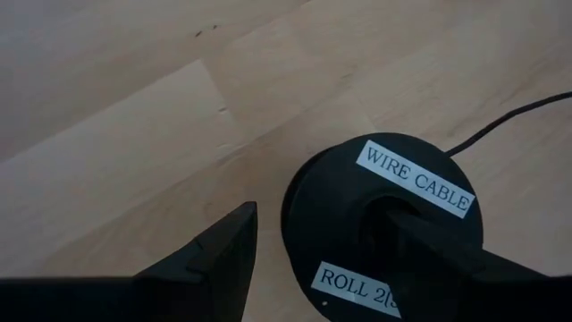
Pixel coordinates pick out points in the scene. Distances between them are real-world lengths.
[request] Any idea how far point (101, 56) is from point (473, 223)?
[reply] 161 millimeters
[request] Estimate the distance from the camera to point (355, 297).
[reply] 99 millimeters
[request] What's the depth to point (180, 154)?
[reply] 123 millimeters
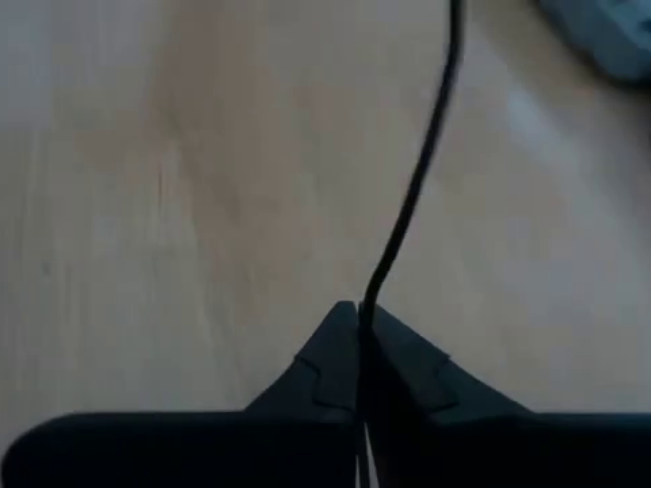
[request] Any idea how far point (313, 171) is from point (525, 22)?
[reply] 129 millimeters
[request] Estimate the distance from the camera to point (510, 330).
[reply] 139 millimeters
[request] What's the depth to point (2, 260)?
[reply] 130 millimeters
